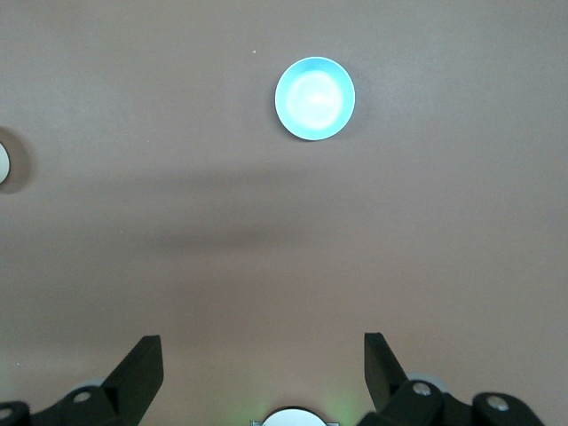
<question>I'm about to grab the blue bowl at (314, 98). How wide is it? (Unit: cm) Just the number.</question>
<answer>12.5</answer>
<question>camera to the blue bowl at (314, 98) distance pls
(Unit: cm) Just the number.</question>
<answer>55.6</answer>
